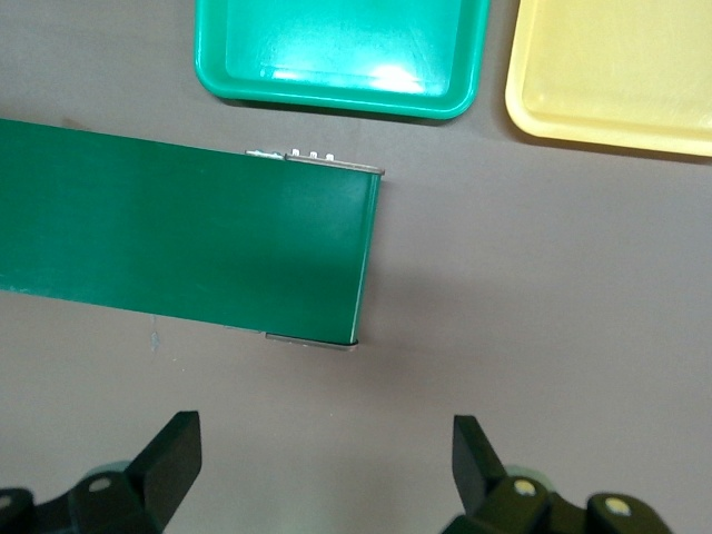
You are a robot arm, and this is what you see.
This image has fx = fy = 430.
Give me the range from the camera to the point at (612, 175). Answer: It's 40.6 centimetres away.
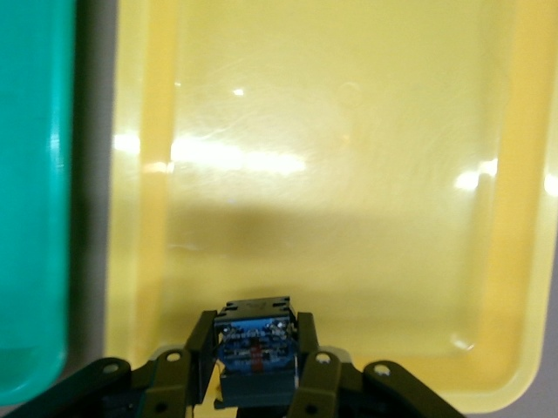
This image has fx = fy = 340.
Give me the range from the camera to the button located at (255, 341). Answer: It's 14.5 centimetres away.
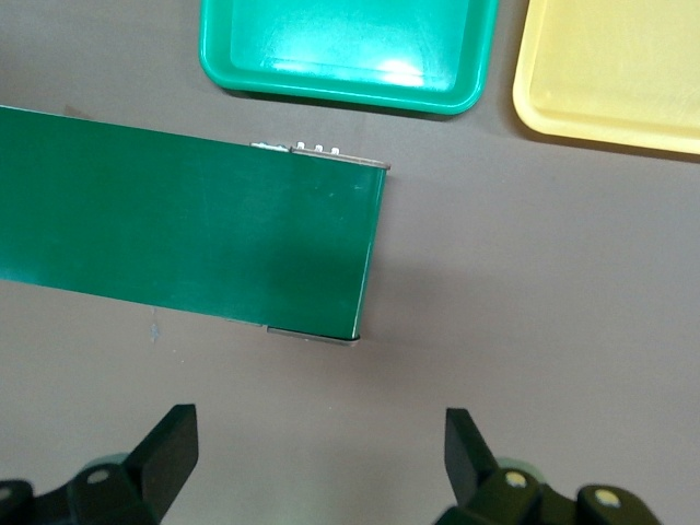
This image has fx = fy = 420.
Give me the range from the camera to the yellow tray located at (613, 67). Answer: It's 37.7 centimetres away.
